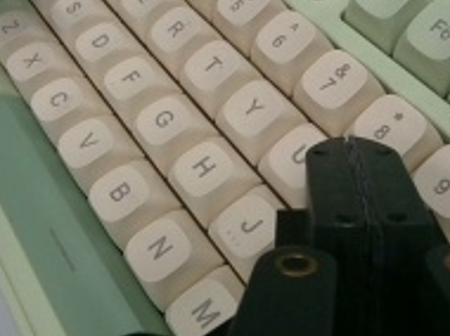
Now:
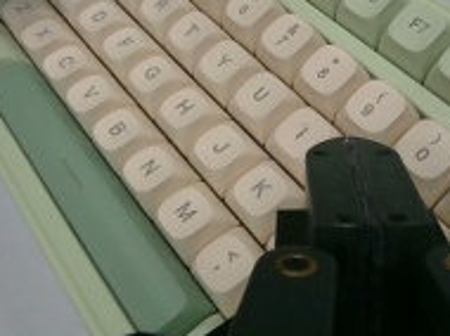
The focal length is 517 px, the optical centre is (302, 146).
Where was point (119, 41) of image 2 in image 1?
[124, 75]
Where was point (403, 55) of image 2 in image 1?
out of view
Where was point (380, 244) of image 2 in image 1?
on the gripper
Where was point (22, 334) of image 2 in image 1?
out of view
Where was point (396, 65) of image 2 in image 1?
out of view
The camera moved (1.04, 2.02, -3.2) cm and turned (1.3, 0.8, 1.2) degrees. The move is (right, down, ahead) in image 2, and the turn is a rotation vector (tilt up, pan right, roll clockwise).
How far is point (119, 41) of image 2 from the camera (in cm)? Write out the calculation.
In image 1: (124, 75)
Lens distortion: small
With the camera's turn undone = (124, 75) rotated by (-1.3, -0.8, -1.2) degrees = (115, 90)
Disparity in y = 90 − 41 = 49 px
Pixels from centre = 90 − 146 = -56 px
Depth = (focal length × move down − pixels from centre × move ahead) / disparity = (517 × 2.02 − (-56) × (-3.2)) / 49 = (1044.34 − 179.2) / 49 = 865.14 / 49 = 17.7 cm
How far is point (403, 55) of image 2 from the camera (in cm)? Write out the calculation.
In image 1: out of view, so can't triangulate
Depth by eye ≈ 14.8 cm
